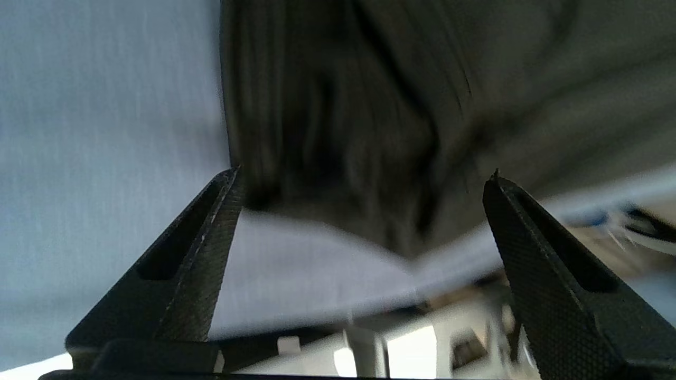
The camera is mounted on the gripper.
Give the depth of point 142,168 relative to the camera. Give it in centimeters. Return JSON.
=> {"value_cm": 13.5}
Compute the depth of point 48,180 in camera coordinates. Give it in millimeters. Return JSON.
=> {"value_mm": 123}
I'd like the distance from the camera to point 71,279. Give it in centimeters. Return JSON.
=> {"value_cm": 14.6}
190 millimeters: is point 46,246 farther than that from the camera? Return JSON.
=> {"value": false}
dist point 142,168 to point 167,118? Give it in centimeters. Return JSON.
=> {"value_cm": 2.3}
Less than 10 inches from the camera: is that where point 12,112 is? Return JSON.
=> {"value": true}
